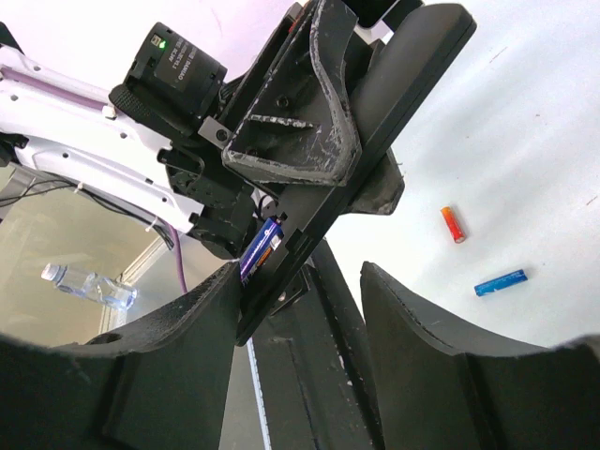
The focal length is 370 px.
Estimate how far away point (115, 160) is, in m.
0.342
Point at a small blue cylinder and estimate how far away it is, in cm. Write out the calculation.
Location: (511, 278)
Endpoints: (475, 292), (524, 274)
Size in the image = √((524 − 475)² + (292 − 274)²) = 52 px
Actual size ≈ 4.2 cm
Distance from the camera = focal length × actual size ÷ size in the image = 370 × 4.2 ÷ 52 = 29.9 cm
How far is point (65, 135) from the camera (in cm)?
32.6
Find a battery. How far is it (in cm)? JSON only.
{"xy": [267, 239], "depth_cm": 14.8}
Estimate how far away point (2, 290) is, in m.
1.105
